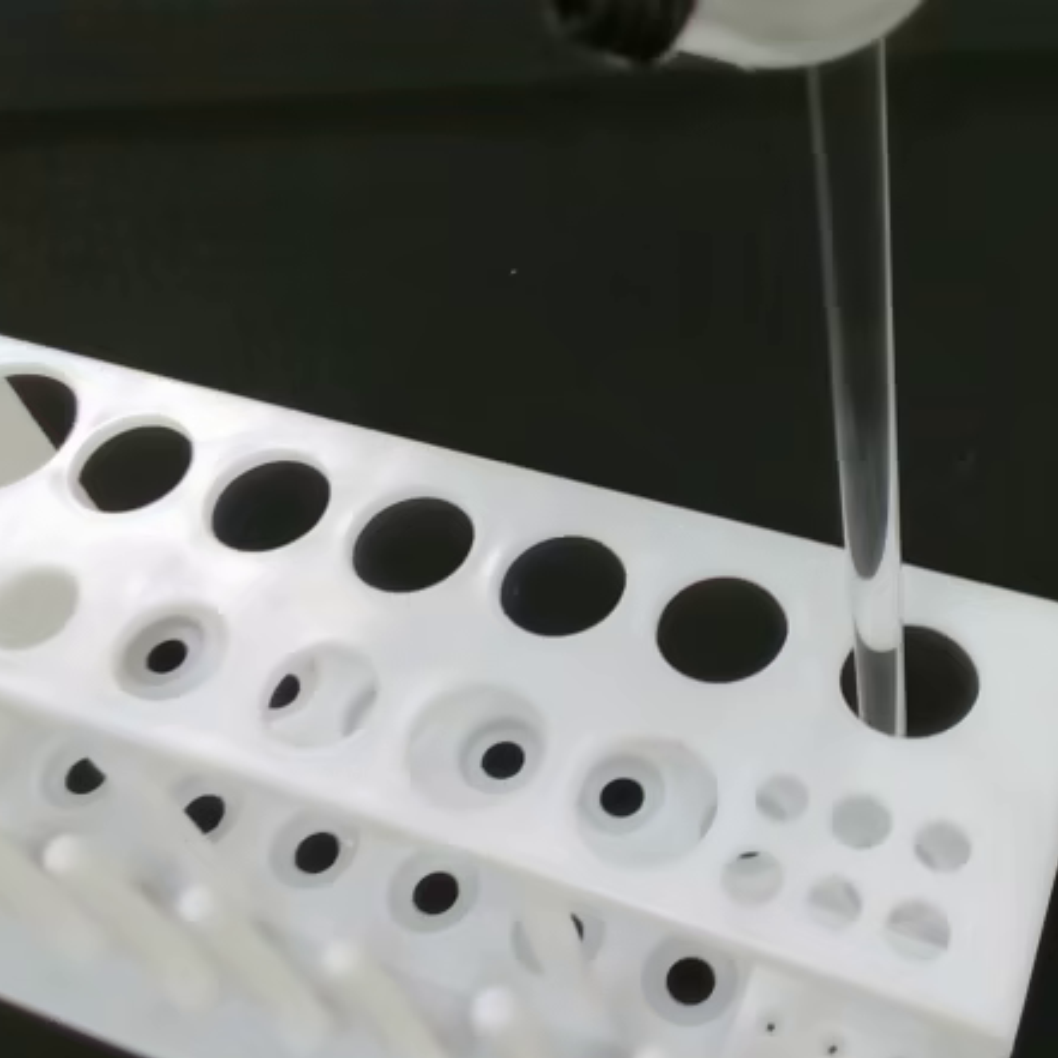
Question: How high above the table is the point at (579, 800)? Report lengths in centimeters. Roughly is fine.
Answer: ~8 cm

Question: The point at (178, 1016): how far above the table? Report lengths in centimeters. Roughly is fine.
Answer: ~0 cm

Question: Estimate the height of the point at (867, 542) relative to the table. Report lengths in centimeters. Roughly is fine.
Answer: ~12 cm

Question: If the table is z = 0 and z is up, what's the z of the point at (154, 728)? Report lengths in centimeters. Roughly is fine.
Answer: ~9 cm

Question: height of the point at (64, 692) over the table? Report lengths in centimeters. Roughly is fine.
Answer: ~9 cm

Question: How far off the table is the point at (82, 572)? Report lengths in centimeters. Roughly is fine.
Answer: ~9 cm

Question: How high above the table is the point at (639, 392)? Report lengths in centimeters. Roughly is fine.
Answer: ~0 cm

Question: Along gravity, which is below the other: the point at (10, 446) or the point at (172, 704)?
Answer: the point at (10, 446)

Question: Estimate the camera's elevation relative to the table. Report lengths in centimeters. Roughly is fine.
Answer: ~29 cm

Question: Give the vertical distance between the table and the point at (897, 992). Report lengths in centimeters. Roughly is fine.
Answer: ~9 cm

